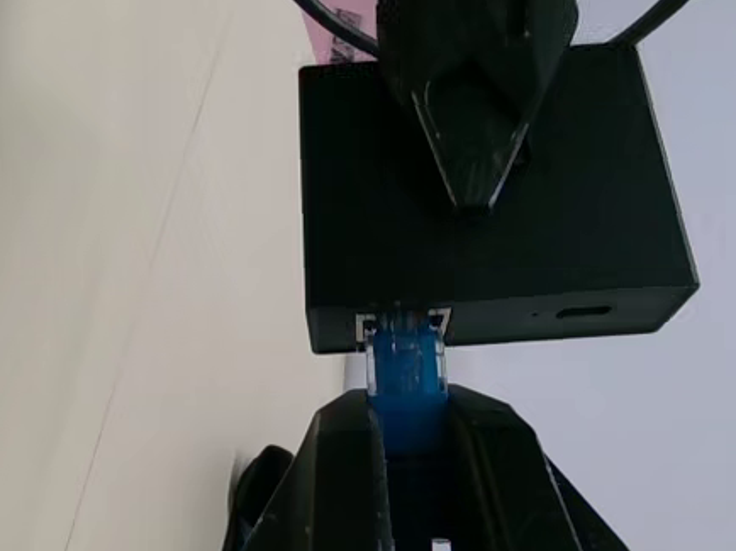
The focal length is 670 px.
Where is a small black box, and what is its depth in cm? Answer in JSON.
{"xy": [577, 255], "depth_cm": 9.8}
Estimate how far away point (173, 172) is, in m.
0.386
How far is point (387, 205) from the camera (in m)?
0.101
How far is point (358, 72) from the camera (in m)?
0.109
